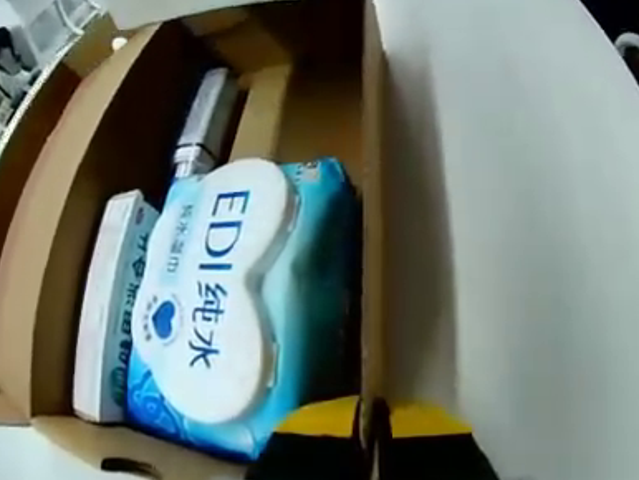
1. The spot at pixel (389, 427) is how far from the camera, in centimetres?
roughly 8 cm
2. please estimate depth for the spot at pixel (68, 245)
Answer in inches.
roughly 6 in
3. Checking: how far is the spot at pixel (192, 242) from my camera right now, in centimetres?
roughly 14 cm
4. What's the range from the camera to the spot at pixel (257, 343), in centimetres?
roughly 12 cm
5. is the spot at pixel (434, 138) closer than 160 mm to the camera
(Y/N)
N
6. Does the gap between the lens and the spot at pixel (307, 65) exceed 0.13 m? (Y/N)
Y
